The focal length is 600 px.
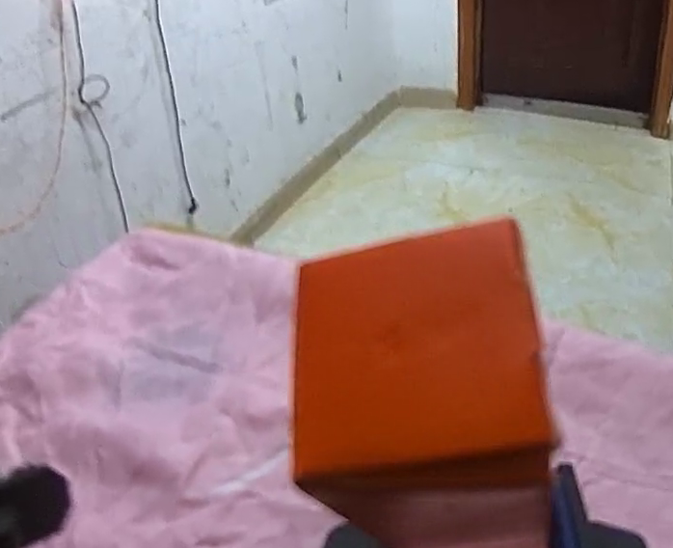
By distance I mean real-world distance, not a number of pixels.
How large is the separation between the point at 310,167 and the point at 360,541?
1.988 metres

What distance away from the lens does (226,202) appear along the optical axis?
1.651 meters

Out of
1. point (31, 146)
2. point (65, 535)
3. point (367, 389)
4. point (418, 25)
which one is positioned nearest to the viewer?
point (367, 389)

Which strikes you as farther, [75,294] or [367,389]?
[75,294]

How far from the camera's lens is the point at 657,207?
1690 mm

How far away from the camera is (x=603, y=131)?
7.205 ft

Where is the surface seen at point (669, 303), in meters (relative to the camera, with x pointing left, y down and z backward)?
(-0.828, 0.061, -1.320)

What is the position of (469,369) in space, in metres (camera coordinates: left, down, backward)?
(-0.013, 0.010, -0.059)

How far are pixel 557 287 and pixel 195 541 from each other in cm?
139.9

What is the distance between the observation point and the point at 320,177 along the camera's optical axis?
2.109 m

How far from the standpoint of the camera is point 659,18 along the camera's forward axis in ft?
6.470

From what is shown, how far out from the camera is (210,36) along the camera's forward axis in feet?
4.722

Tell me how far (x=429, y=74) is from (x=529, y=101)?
454 mm

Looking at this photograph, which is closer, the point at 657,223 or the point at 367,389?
the point at 367,389

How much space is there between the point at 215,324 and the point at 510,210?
162.6cm

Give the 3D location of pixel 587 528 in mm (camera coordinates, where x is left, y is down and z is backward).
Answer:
(-40, 42, -85)

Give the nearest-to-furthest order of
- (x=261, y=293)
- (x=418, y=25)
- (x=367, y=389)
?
(x=367, y=389)
(x=261, y=293)
(x=418, y=25)

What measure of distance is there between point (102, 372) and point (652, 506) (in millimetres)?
221

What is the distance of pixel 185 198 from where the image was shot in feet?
4.879

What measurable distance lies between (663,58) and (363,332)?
2436 millimetres

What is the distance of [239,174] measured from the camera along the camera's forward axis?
1.681 metres

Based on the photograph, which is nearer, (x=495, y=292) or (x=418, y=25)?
(x=495, y=292)

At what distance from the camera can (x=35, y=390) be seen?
24.3 centimetres
